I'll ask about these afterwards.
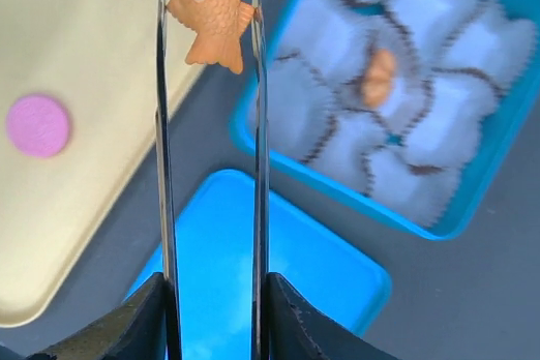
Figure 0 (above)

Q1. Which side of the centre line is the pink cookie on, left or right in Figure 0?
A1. left

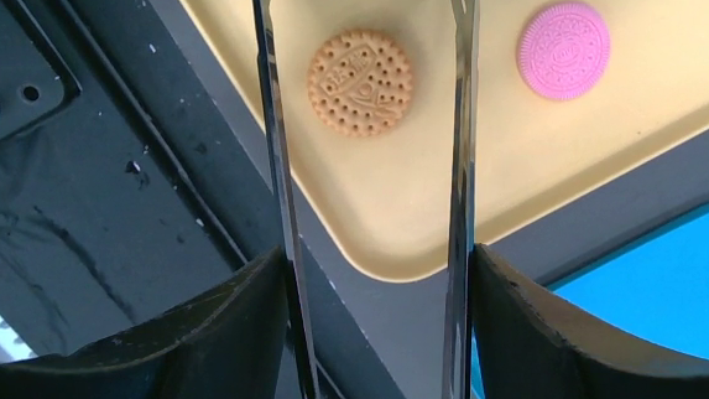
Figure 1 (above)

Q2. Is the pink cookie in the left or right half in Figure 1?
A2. right

